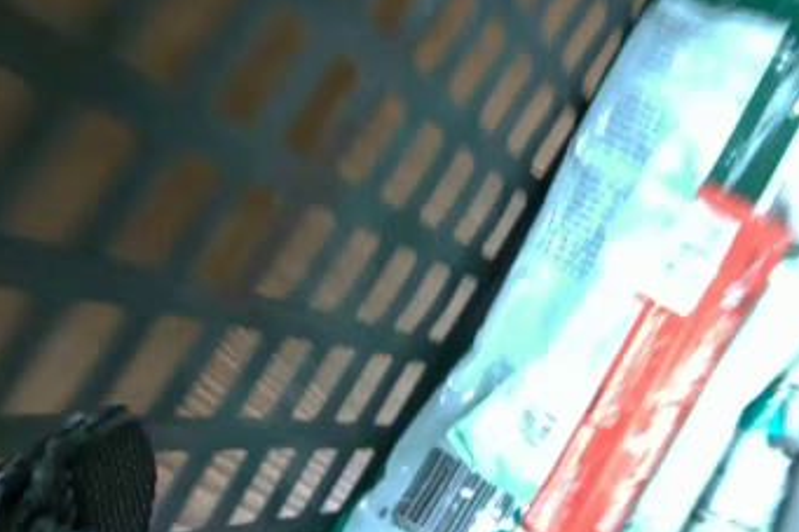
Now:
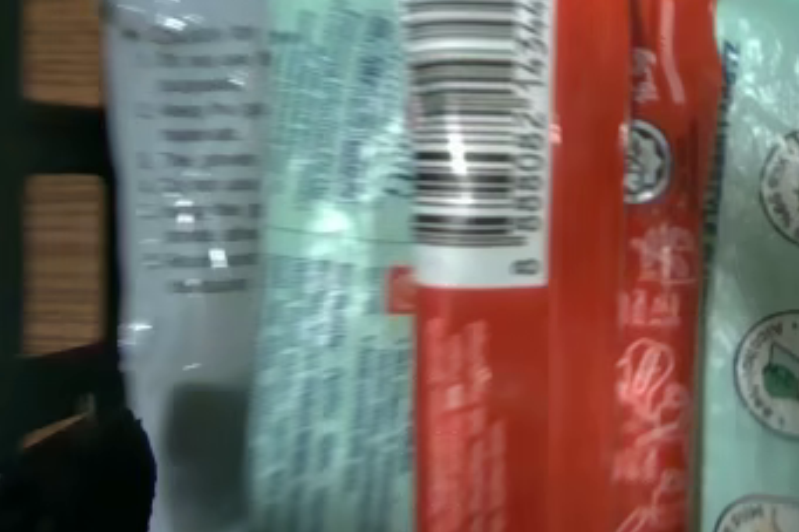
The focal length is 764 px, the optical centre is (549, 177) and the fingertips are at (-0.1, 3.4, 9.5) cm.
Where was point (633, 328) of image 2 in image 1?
[709, 339]
